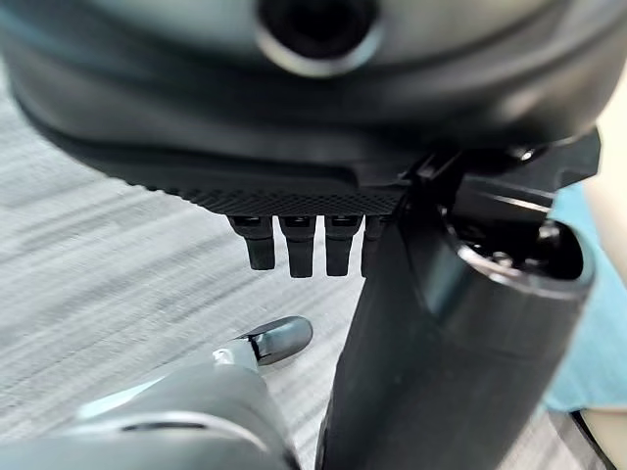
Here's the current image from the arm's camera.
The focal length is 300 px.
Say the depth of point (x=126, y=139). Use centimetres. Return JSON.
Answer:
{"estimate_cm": 5.6}
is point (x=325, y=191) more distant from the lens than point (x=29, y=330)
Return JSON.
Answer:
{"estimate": false}
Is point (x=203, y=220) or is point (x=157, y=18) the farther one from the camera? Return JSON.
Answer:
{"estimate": "point (x=203, y=220)"}
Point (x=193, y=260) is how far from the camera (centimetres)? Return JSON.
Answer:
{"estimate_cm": 57.9}
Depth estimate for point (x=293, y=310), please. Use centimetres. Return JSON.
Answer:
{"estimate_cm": 60.7}
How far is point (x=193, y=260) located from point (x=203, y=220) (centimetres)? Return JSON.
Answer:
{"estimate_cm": 8.4}
